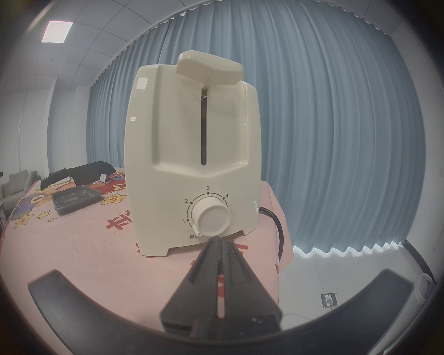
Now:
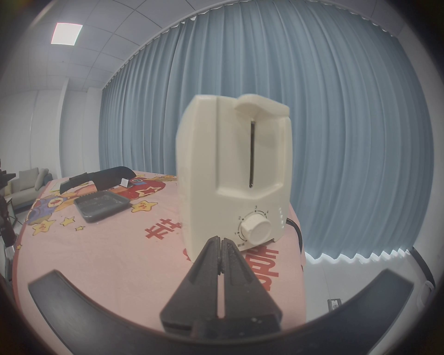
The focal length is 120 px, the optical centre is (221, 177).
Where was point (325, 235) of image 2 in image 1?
[315, 229]
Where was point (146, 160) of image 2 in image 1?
hidden
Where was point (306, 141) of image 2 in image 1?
[294, 134]
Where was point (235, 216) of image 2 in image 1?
[182, 199]
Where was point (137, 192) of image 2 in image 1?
[113, 186]
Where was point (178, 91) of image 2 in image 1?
hidden
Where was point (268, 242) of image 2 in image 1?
[235, 235]
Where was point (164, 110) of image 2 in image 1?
hidden
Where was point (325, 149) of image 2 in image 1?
[312, 142]
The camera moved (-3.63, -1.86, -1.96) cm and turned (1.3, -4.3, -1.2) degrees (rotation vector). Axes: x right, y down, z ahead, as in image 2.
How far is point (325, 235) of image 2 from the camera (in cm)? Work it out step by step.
In image 1: (315, 229)
Lens distortion: too large to triangulate
Depth ~ 75.0 cm
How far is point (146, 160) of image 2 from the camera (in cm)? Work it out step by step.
In image 1: hidden, so can't triangulate
Depth ~ 140.3 cm
